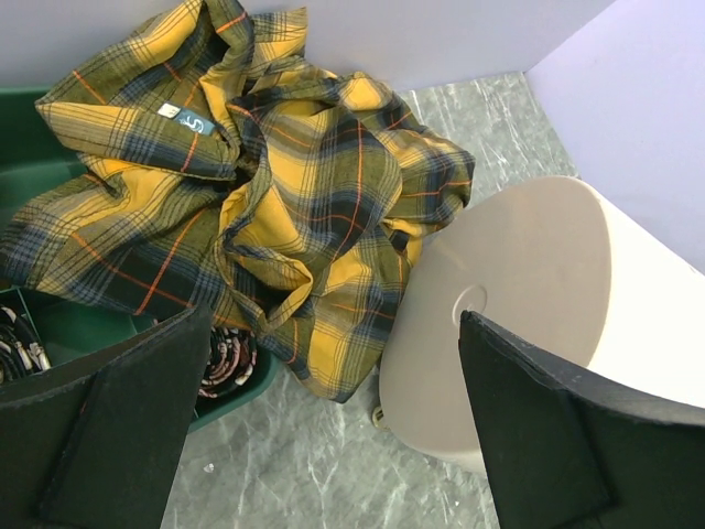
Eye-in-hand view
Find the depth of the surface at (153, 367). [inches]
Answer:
~4.2 in
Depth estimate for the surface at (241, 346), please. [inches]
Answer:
~12.1 in
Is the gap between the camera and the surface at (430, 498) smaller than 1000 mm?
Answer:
yep
